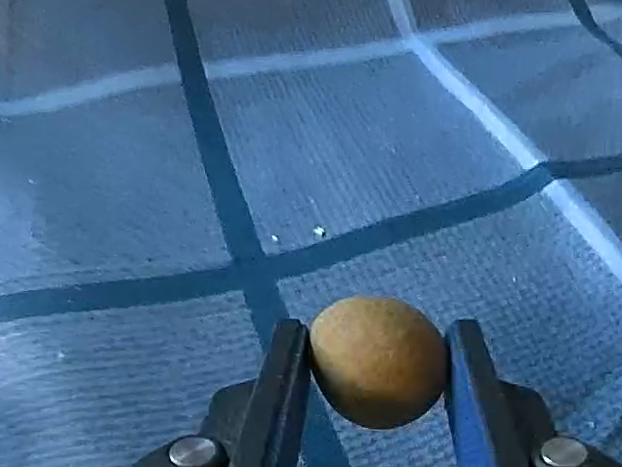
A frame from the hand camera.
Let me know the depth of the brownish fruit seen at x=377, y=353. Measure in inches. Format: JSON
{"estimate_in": 4.1}

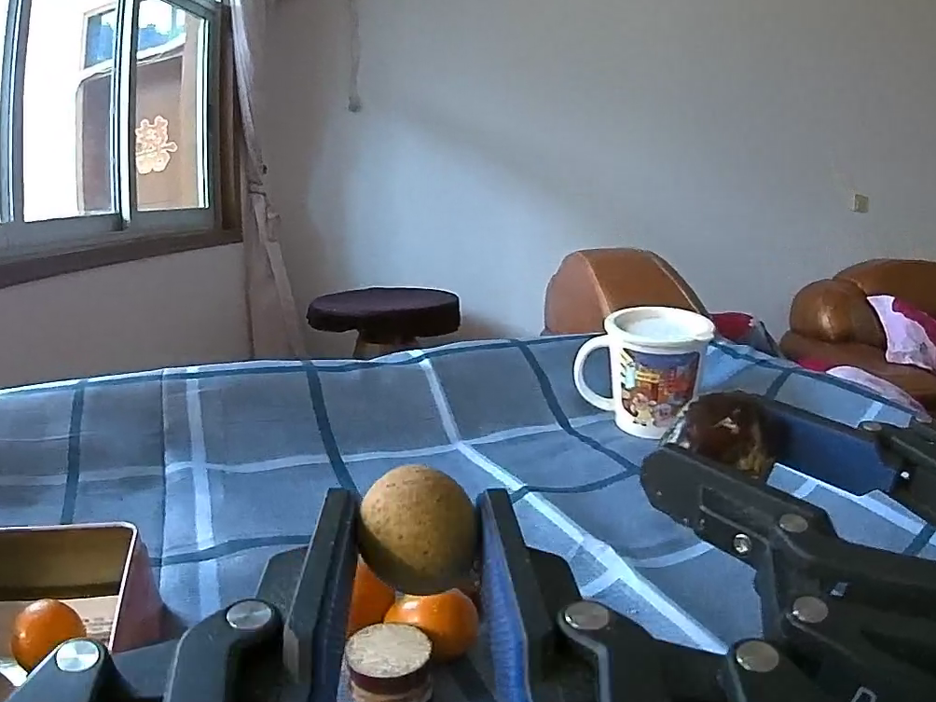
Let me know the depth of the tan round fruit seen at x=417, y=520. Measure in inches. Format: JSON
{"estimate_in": 4.1}

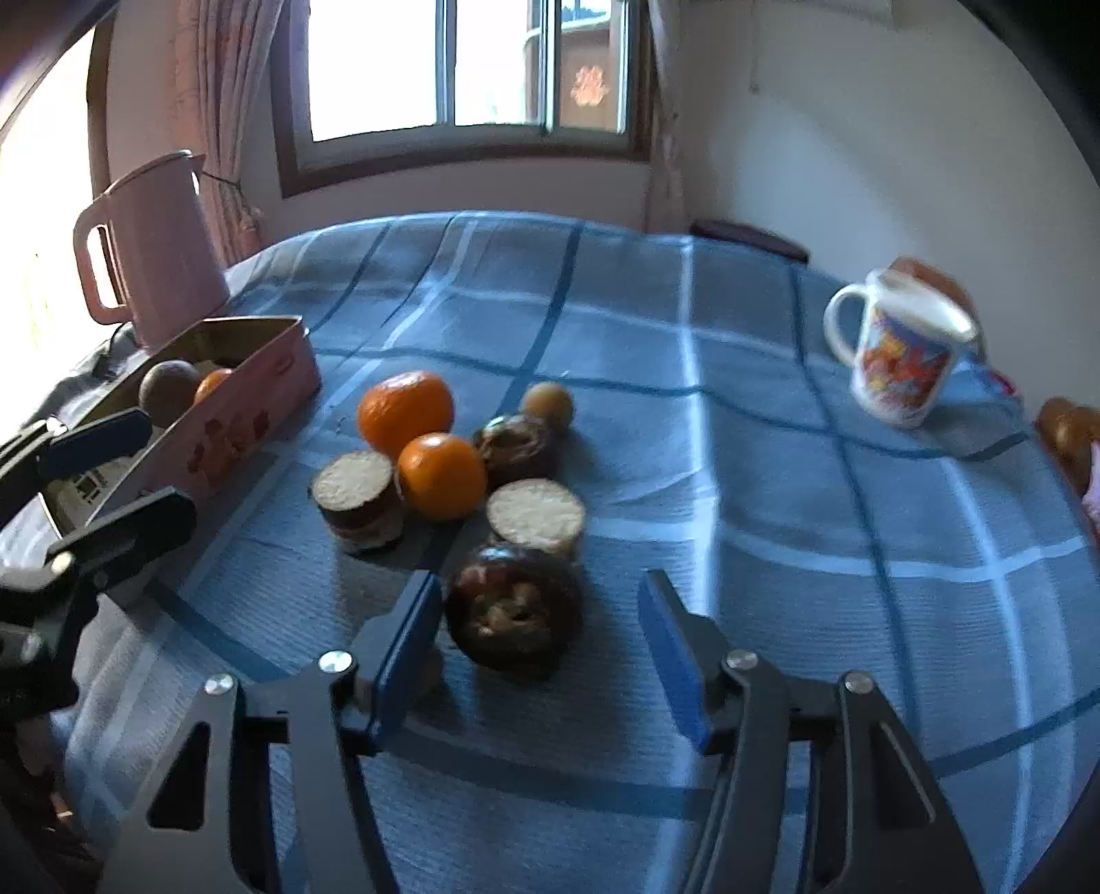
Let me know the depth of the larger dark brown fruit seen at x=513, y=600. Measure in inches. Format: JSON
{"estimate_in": 4.3}

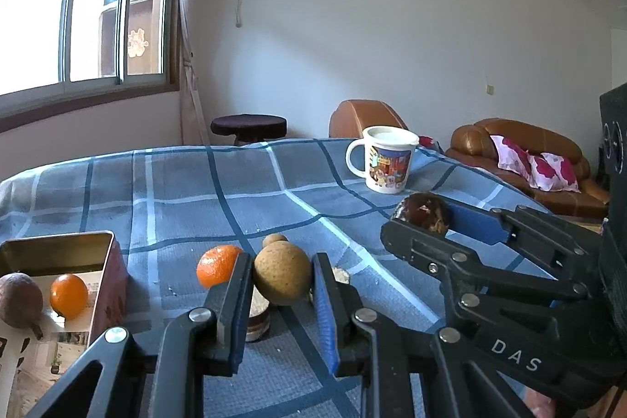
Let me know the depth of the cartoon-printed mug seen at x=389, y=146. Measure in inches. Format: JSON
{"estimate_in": 16.1}

